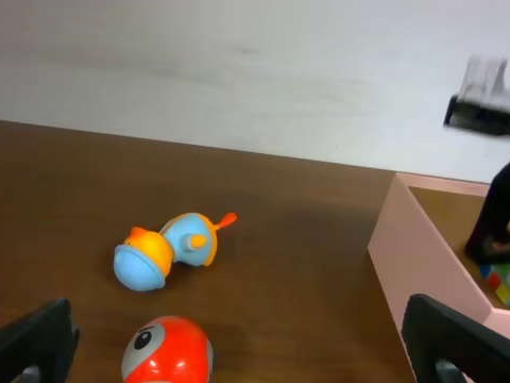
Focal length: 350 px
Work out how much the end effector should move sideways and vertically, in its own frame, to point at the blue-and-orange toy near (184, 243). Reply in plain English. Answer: The gripper should go 0.055 metres left and 0.116 metres down.
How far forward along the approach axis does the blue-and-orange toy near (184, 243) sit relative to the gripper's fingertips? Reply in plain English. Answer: Roughly 0.204 metres.
